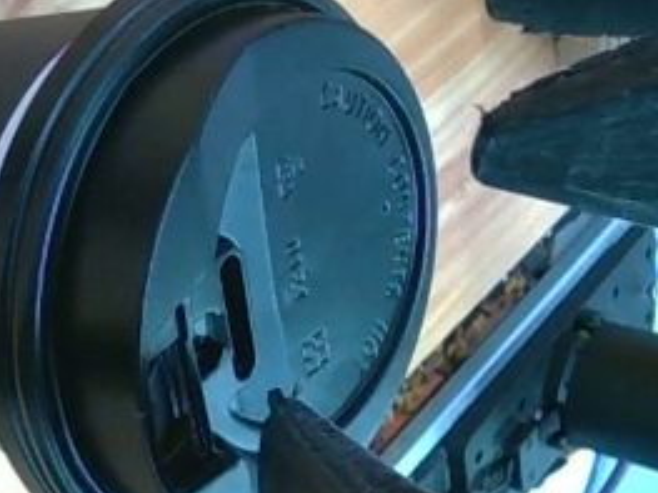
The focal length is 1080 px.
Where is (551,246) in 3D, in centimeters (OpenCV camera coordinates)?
(10.1, 0.1, 55.7)

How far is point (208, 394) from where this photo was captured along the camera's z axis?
0.483 ft

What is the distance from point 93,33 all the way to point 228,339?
0.148ft

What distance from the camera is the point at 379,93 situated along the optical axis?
6.76 inches

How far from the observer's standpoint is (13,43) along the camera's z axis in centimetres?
15.7

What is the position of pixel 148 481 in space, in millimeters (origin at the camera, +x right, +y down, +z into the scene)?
(-23, 30, 137)

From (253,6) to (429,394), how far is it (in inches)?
14.02

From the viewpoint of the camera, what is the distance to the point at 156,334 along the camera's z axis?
133mm

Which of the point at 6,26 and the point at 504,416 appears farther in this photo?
the point at 504,416

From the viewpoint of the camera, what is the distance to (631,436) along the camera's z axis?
1.738 ft

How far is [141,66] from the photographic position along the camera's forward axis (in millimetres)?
140

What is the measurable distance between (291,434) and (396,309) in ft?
0.21

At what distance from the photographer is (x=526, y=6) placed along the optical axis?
0.17 m

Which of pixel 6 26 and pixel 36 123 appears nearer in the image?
pixel 36 123

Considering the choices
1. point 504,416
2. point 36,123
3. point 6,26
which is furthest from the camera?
point 504,416

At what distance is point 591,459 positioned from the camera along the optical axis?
630mm

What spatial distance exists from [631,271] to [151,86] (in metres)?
0.50

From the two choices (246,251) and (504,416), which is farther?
(504,416)

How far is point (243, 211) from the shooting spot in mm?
149

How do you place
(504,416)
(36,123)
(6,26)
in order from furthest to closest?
1. (504,416)
2. (6,26)
3. (36,123)

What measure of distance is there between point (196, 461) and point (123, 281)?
0.03 m

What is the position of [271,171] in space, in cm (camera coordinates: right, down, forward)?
(-0.9, -1.0, 15.3)

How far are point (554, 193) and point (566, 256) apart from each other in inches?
16.51
